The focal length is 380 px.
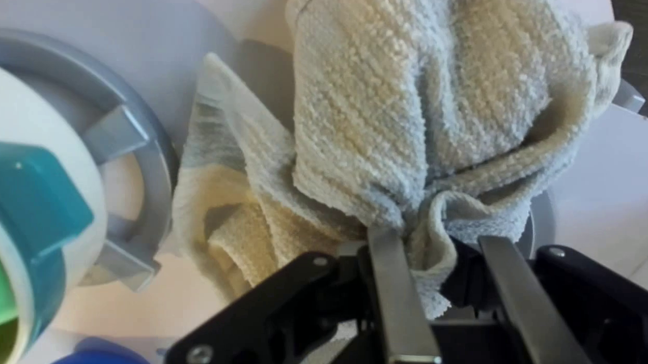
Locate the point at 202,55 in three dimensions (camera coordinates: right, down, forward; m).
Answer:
(-0.051, -0.053, 0.160)

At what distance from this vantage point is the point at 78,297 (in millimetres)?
232

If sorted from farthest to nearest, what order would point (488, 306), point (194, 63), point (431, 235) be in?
point (194, 63)
point (431, 235)
point (488, 306)

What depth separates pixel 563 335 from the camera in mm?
80

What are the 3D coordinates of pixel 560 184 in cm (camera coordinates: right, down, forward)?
(11.5, 0.1, 18.5)

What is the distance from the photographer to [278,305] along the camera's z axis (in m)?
0.094

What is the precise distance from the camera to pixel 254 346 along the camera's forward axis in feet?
0.269

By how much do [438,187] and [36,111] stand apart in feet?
0.466

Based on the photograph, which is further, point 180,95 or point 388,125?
point 180,95

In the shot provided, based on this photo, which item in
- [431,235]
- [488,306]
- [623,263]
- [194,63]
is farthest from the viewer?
[623,263]

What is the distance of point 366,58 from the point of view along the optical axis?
120 millimetres

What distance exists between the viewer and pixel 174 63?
0.162m

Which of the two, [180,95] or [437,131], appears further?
[180,95]

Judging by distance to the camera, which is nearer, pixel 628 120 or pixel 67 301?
pixel 628 120

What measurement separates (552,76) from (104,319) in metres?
0.270

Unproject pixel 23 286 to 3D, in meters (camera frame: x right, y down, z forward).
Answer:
(-0.090, 0.031, 0.114)

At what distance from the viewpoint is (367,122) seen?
12.3 cm

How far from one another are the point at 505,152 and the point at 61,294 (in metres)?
0.170

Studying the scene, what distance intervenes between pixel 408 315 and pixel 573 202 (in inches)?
5.80

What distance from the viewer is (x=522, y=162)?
0.125m

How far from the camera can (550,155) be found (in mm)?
122

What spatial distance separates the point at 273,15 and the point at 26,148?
0.096m
